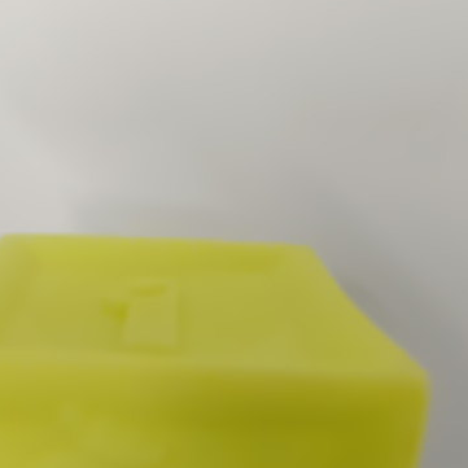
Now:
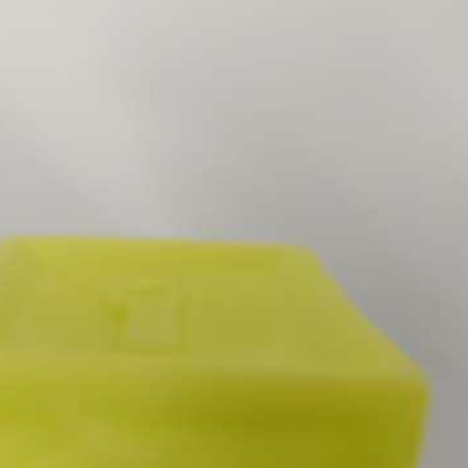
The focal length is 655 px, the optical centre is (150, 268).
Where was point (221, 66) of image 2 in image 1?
[297, 50]
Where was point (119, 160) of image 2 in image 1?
[101, 228]
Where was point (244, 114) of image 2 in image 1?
[339, 142]
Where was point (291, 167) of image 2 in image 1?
[423, 240]
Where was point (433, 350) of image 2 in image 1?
out of view
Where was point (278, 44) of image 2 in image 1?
[410, 6]
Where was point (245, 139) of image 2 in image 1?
[339, 188]
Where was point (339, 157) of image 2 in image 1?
out of view
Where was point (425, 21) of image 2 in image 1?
out of view
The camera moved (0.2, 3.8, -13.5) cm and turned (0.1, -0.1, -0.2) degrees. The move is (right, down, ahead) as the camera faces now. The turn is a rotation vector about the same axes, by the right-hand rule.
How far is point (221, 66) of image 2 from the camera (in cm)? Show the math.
Same point in image 1: (297, 50)
Lens distortion: small
Without the rotation = (297, 50) rotated by (-0.1, 0.1, 0.2) degrees = (299, 52)
Disparity in x = 299 − 221 = 78 px
Pixels from centre = 299 − 150 = 149 px
Depth = (focal length × move right − pixels from centre × move ahead) ÷ disparity = (655 × 0.2 − 149 × (-13.5)) ÷ 78 = (131 − (-2011.5)) ÷ 78 = 2142.5 ÷ 78 = 27.5 cm
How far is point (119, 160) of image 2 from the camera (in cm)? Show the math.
Same point in image 1: (101, 228)
Lens distortion: small
Without the rotation = (101, 228) rotated by (-0.1, 0.1, 0.2) degrees = (102, 229)
Disparity in y = 229 − 160 = 69 px
Pixels from centre = 229 − 268 = -39 px
Depth = (focal length × move down − pixels from centre × move ahead) ÷ disparity = (655 × 3.8 − (-39) × (-13.5)) ÷ 69 = (2489 − 526.5) ÷ 69 = 1962.5 ÷ 69 = 28.4 cm
